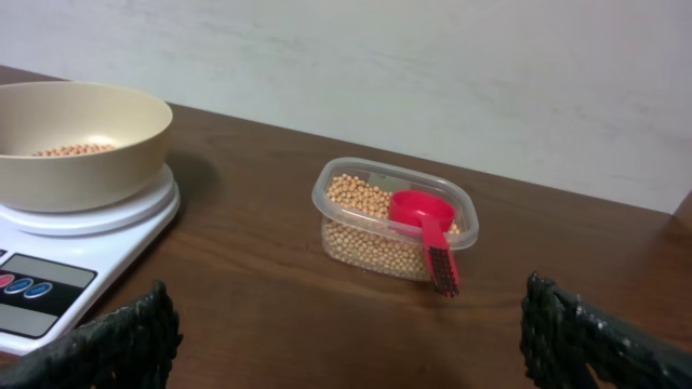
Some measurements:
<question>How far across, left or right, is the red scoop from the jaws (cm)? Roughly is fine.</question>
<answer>right 8</answer>
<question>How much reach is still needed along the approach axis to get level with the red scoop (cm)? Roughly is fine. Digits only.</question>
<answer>25</answer>
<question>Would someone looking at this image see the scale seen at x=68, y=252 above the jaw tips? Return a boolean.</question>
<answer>True</answer>
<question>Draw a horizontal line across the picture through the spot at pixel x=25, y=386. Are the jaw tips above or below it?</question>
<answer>Above</answer>
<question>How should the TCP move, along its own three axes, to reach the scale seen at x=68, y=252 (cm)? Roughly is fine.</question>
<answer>left 22 / down 9 / forward 16</answer>
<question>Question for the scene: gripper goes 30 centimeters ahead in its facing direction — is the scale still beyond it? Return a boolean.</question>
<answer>False</answer>
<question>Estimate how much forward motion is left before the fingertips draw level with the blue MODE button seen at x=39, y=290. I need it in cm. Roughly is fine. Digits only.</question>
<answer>12</answer>
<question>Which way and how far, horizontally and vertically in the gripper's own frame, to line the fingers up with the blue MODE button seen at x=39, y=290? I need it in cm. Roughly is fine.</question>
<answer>left 22 / down 9</answer>
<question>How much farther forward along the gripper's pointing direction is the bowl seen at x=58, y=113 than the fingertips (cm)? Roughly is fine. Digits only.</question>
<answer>28</answer>
